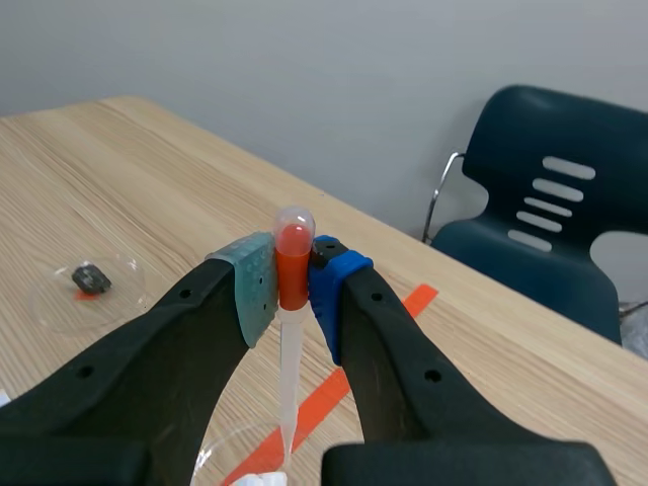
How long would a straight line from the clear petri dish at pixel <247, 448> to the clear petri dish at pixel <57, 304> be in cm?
That's roughly 21.4 centimetres.
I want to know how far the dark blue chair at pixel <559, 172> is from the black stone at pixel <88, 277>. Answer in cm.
My estimate is 92.6 centimetres.
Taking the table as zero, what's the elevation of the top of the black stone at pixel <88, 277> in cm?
Its top is 2.3 centimetres up.
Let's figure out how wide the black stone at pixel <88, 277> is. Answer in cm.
I'd say 3.0 centimetres.
